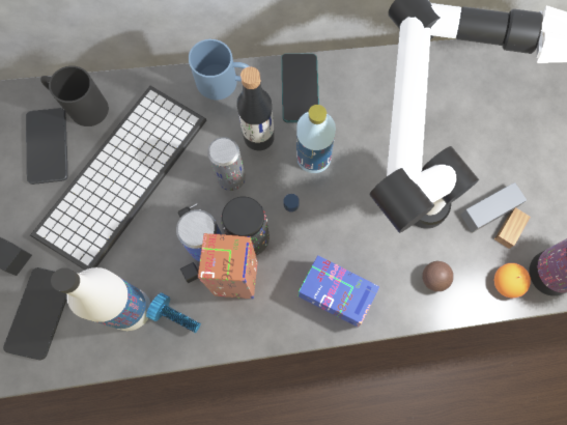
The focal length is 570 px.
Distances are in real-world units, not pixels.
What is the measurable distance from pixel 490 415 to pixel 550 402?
19.4 cm

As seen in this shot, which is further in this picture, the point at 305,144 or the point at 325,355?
the point at 325,355

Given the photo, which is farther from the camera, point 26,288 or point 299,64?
point 299,64

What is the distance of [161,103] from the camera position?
44.74 inches

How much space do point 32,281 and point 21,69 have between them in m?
0.57

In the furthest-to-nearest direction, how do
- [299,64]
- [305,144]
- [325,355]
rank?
[325,355]
[299,64]
[305,144]

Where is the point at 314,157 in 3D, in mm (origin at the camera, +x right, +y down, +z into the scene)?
(57, -100, 1029)

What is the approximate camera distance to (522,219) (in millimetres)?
1045

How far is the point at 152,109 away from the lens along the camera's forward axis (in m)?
1.13

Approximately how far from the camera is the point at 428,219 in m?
1.04

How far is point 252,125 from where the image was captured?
1017 mm

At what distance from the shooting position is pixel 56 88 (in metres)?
1.08

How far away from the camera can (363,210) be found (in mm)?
1084

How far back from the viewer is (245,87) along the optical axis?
92.6 cm

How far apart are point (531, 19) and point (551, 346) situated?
3.895ft

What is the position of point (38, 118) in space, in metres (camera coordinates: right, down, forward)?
(-0.460, -0.177, 1.140)

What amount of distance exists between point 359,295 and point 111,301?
1.309 ft
